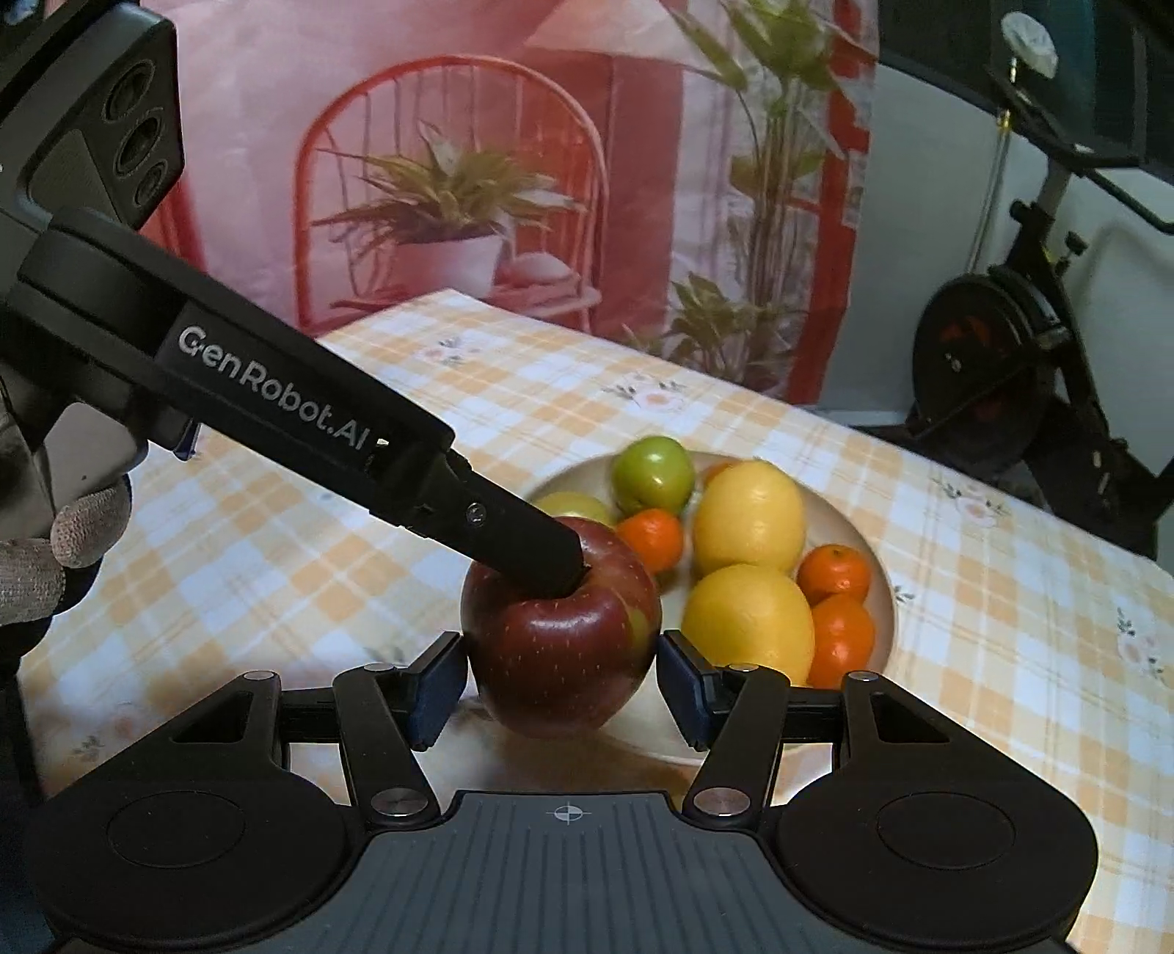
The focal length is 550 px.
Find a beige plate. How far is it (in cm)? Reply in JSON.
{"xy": [646, 726], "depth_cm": 20.4}
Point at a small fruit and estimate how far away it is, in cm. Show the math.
Position in the image: (654, 534)
Endpoints: (637, 514), (677, 562)
Apparent size = √((677 - 637)² + (562 - 514)²) = 62 px
Physical size ≈ 2.9 cm
Depth = focal length · physical size / apparent size = 550 · 2.9 / 62 = 25.7 cm
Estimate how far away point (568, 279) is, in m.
0.716
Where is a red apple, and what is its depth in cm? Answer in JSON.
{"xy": [556, 667], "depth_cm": 12.4}
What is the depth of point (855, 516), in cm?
31.3
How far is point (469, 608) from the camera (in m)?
0.138
